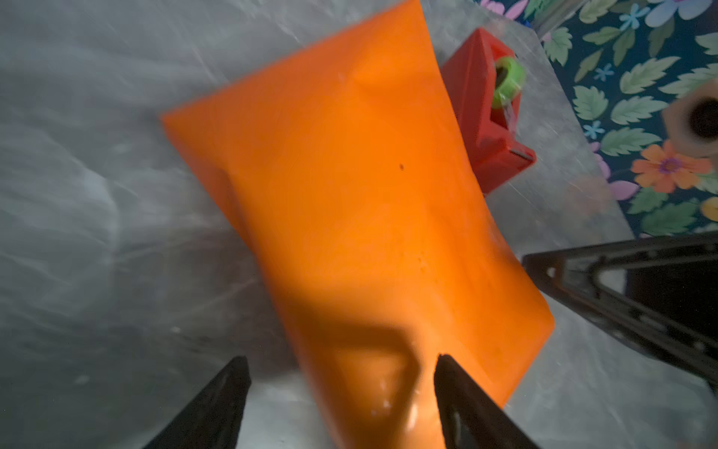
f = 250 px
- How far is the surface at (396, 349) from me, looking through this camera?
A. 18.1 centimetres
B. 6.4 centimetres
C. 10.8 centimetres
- C. 10.8 centimetres
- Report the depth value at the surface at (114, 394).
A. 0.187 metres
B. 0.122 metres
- B. 0.122 metres
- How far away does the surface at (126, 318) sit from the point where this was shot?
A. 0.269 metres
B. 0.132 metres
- B. 0.132 metres
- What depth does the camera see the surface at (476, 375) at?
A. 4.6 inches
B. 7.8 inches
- A. 4.6 inches
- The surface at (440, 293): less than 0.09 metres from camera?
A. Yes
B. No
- B. No
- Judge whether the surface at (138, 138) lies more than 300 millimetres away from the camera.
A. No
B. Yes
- A. No
